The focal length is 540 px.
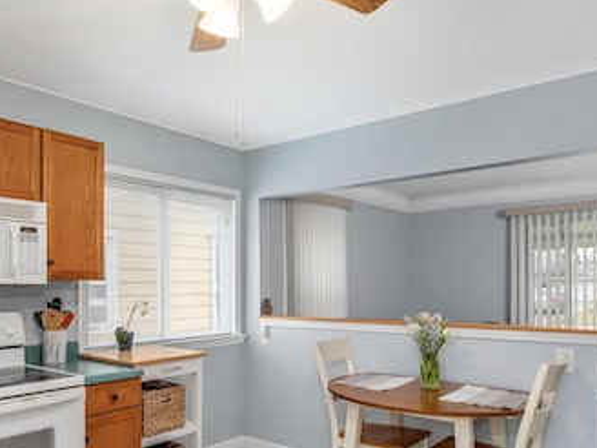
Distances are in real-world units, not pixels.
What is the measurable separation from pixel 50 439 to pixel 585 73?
3.22m

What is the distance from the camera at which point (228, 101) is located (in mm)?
3395

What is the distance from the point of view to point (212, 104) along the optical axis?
11.3ft

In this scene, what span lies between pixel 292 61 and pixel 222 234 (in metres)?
1.85

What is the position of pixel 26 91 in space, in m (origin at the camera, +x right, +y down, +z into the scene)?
(-1.57, -0.77, 2.97)

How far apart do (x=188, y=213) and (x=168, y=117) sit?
0.79 meters

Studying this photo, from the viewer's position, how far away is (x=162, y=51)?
2.66 meters

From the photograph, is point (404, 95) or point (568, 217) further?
point (568, 217)

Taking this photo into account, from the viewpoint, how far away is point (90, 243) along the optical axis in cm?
287

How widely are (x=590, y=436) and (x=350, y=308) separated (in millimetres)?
2916

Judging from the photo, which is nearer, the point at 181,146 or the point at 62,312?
the point at 62,312

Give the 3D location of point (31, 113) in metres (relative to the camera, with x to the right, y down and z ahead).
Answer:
(-1.55, -0.64, 2.98)

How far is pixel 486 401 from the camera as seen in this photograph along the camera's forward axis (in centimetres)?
291

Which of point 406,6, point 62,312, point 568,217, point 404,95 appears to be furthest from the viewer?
point 568,217

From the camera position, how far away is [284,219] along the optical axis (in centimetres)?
470

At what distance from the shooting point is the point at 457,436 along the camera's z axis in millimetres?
2740

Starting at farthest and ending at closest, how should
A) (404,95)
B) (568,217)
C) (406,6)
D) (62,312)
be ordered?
(568,217), (404,95), (62,312), (406,6)

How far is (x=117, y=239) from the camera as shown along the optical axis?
3.50 metres

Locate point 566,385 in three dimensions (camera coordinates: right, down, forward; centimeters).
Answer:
(143, 89, 316)

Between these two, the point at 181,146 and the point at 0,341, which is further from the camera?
the point at 181,146

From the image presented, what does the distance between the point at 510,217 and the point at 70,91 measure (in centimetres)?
522

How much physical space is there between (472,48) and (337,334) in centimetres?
204

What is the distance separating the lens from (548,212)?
644 centimetres
